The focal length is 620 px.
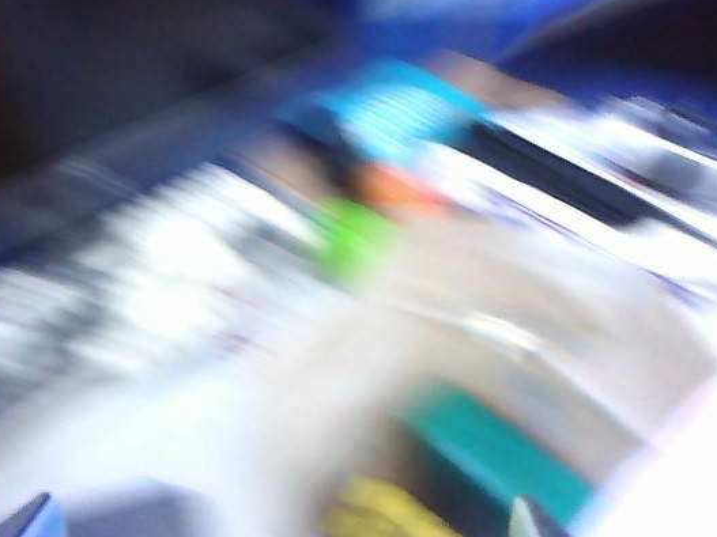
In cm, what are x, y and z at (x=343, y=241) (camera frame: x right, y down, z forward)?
(-1.4, -2.6, 58.7)

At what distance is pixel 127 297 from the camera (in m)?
0.568

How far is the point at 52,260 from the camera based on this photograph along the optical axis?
0.592 m

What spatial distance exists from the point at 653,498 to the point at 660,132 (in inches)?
16.53

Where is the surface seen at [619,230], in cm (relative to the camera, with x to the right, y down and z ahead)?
(25.8, -3.8, 62.0)

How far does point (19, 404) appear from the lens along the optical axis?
0.489 metres

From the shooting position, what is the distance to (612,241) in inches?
23.64

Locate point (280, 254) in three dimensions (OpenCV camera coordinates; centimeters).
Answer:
(-7.6, -1.3, 60.5)

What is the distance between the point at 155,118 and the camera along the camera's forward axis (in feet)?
1.626

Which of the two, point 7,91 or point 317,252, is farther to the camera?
point 317,252

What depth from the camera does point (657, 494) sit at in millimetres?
466

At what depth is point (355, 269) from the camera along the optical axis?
61.1 centimetres

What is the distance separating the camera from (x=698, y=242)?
617 mm

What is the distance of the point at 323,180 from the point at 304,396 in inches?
10.72

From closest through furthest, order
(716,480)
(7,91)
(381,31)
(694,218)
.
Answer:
(7,91), (716,480), (694,218), (381,31)

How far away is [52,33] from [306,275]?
1.038 feet

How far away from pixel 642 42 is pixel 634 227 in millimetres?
508

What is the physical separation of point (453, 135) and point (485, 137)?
0.036 meters

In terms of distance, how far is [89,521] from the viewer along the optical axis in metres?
0.432

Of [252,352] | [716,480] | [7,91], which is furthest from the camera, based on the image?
[252,352]

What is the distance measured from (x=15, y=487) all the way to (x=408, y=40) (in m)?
0.698

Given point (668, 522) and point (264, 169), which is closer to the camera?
point (668, 522)

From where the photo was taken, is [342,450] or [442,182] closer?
[342,450]
